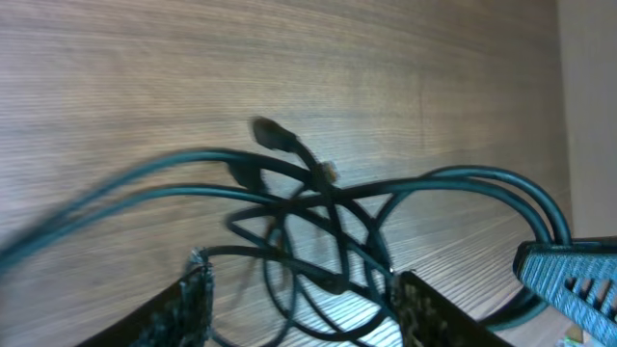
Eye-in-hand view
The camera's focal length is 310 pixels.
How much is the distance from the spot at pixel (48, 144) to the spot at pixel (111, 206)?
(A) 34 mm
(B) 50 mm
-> (B) 50 mm
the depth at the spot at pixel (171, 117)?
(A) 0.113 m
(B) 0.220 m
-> (B) 0.220 m
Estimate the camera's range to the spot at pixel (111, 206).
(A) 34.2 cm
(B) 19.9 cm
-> (B) 19.9 cm
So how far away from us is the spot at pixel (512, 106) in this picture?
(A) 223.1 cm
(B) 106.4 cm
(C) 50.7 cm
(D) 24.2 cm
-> (C) 50.7 cm
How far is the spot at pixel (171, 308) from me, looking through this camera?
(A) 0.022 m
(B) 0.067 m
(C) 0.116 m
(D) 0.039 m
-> (B) 0.067 m
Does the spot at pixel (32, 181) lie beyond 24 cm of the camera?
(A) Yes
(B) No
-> (B) No
